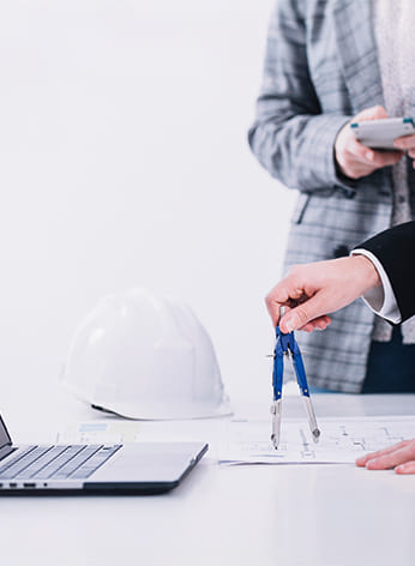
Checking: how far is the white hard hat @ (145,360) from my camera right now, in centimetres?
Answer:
185.5 centimetres
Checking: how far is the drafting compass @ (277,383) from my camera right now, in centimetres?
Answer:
156.0 centimetres
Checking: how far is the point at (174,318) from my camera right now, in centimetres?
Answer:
190.6 centimetres
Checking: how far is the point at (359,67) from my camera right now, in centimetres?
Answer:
214.9 centimetres
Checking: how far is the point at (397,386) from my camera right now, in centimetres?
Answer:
215.3 centimetres
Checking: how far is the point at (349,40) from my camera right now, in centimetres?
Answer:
216.2 centimetres
